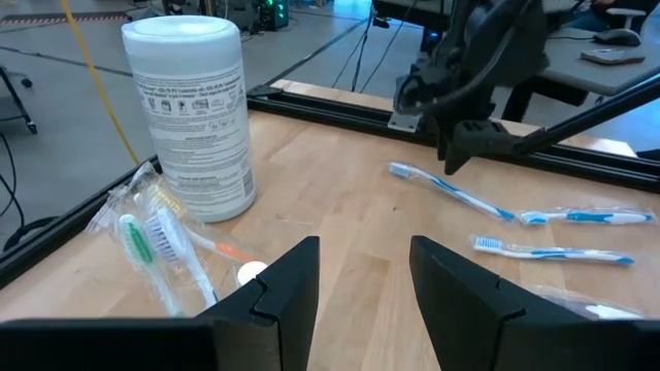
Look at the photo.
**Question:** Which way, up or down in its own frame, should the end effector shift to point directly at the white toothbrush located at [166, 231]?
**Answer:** down

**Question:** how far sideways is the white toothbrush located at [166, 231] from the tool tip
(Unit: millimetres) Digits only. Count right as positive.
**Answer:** -96

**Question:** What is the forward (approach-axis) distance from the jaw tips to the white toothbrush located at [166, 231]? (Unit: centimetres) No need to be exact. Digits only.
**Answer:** 6

